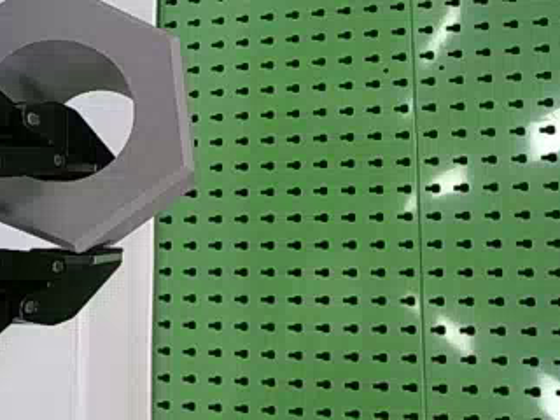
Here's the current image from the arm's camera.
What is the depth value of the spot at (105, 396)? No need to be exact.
About 0.56 metres from the camera.
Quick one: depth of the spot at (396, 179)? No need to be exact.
Roughly 0.68 metres.
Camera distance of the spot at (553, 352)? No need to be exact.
The camera is 0.62 metres from the spot at (553, 352).
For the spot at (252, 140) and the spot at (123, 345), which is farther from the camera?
The spot at (252, 140).
